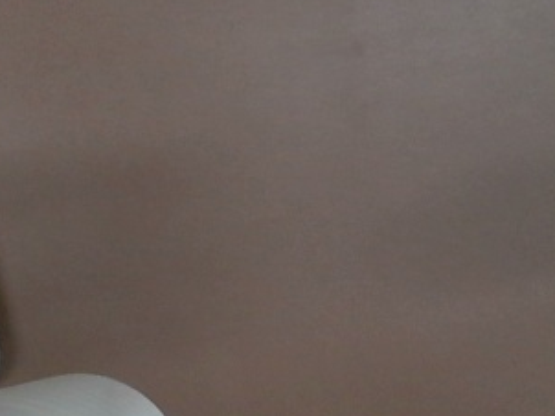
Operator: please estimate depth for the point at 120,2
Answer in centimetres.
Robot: Looks like 42.3 centimetres.
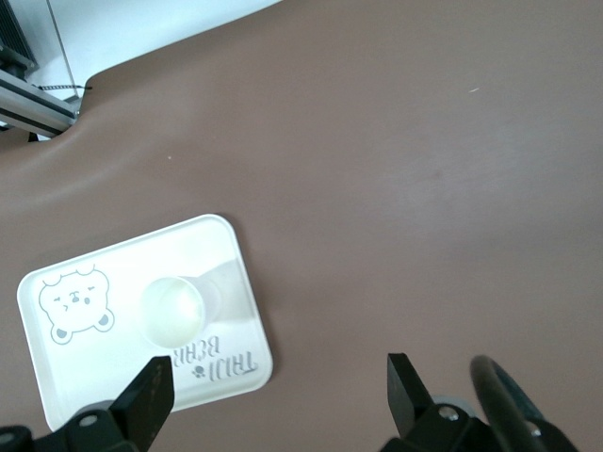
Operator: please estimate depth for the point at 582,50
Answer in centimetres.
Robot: Looks like 41.3 centimetres.
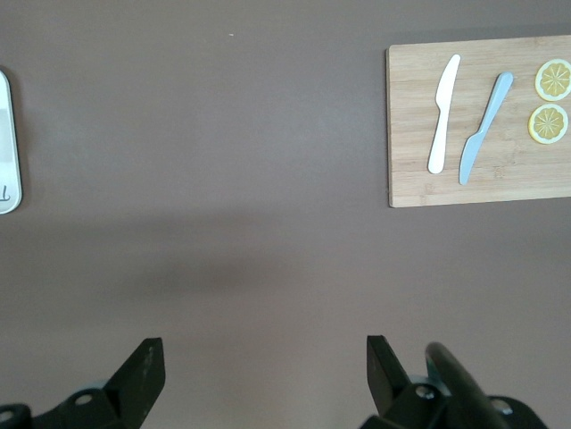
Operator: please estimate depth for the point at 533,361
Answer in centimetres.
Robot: Looks like 58.6 centimetres.
